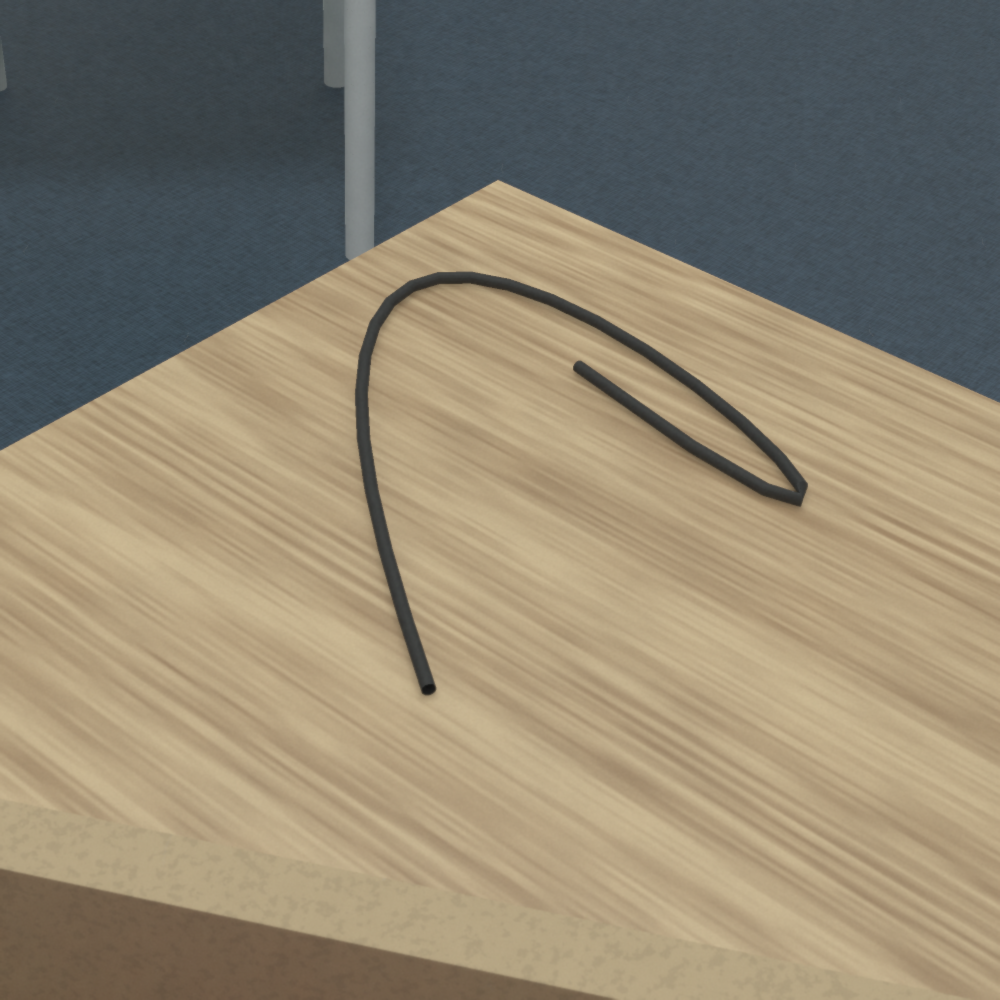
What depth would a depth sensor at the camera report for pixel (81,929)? 26.6 cm.
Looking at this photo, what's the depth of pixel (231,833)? 36.6 cm.
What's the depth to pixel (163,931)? 26.2 cm.
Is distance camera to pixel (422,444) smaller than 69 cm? Yes.
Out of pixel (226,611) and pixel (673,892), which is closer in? Pixel (673,892).
